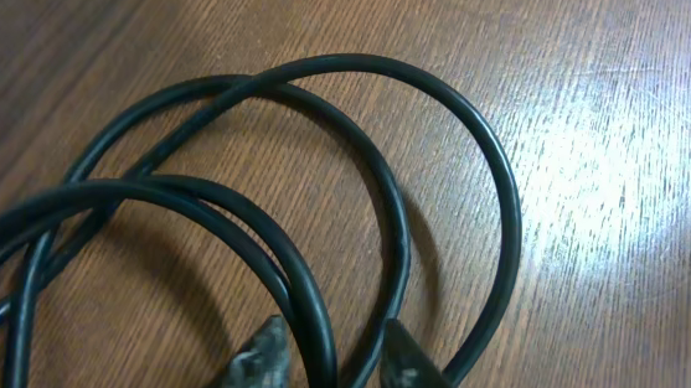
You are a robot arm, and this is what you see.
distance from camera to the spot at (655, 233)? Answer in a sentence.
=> From the viewpoint of this photo, the spot at (655, 233) is 5.6 in away.
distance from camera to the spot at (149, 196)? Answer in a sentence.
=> From the viewpoint of this photo, the spot at (149, 196) is 4.1 in away.
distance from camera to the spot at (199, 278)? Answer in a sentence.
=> From the viewpoint of this photo, the spot at (199, 278) is 5.2 in away.
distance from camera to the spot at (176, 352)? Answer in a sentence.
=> From the viewpoint of this photo, the spot at (176, 352) is 4.9 in away.
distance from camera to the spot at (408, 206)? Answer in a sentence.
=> From the viewpoint of this photo, the spot at (408, 206) is 5.6 in away.
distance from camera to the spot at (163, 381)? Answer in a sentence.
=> From the viewpoint of this photo, the spot at (163, 381) is 4.8 in away.
